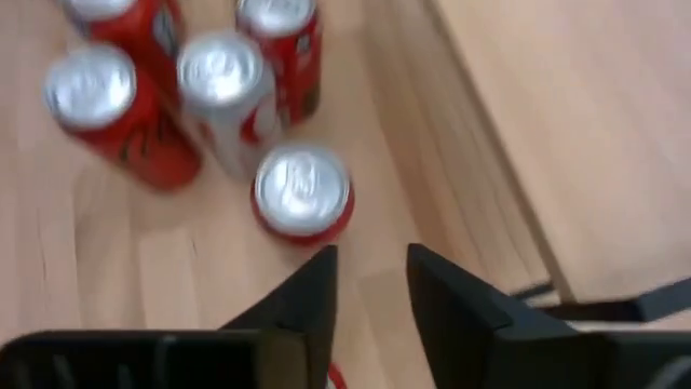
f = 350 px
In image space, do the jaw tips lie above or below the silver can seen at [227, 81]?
In the shot, the jaw tips are below the silver can seen at [227, 81].
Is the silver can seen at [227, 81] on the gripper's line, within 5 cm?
No
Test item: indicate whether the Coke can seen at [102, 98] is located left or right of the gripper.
Going by the photo, left.
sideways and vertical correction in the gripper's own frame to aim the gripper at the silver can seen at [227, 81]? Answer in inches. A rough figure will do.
Shift 3 in left and 2 in up.
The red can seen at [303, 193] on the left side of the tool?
Yes
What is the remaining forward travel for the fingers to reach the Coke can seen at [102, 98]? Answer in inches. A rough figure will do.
5 in forward.
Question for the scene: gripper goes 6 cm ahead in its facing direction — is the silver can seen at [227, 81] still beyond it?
Yes
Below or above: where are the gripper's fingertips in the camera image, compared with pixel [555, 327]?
In the camera image, the gripper's fingertips are above pixel [555, 327].
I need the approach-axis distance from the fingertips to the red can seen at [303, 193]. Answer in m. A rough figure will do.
Roughly 0.09 m.
